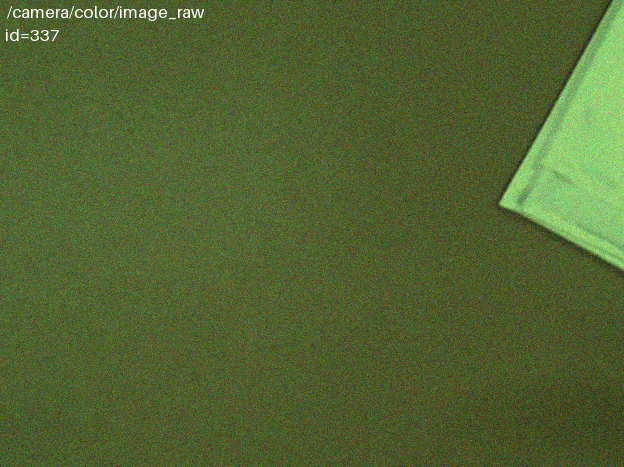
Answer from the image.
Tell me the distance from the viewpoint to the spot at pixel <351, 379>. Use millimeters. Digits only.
595
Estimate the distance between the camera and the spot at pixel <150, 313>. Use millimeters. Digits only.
616
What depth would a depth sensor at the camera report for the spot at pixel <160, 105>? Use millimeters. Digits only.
618
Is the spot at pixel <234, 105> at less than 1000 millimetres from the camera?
Yes
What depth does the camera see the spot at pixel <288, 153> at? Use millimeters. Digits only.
604
